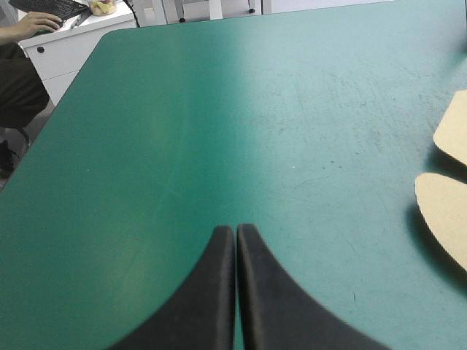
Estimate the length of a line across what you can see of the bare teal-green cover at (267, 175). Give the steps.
Physical size: about 42.3 cm
Opposite edges: (14, 175), (415, 175)
Size in pixels = 415 - 14 = 401 px
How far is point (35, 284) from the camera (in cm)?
30.4
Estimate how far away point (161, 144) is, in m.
0.422
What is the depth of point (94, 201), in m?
0.366
